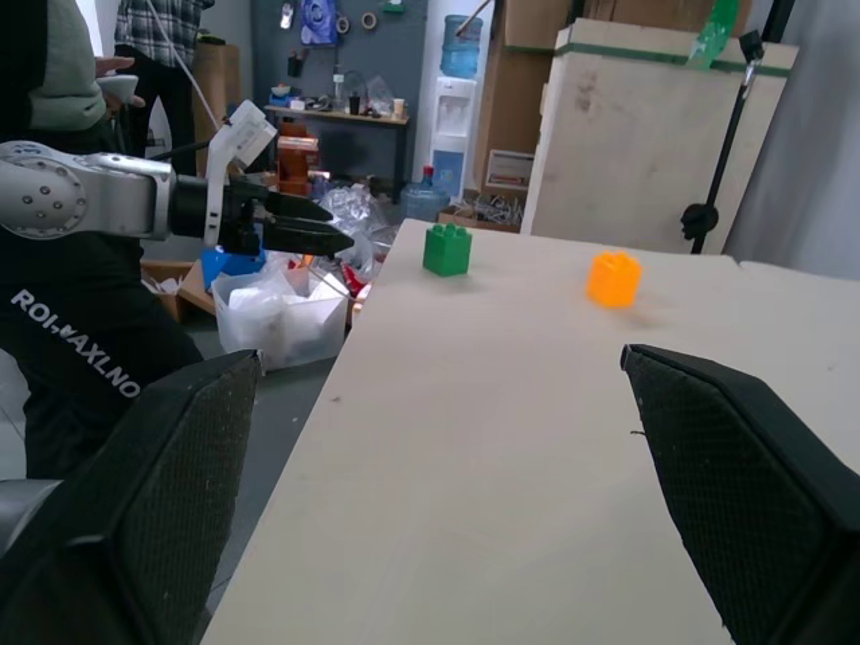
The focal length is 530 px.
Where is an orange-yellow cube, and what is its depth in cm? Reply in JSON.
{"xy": [616, 272], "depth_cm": 49.2}
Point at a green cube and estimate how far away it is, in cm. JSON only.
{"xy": [446, 247], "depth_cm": 51.4}
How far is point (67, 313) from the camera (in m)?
0.600
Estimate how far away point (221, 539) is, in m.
0.078
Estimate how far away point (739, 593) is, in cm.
6.9
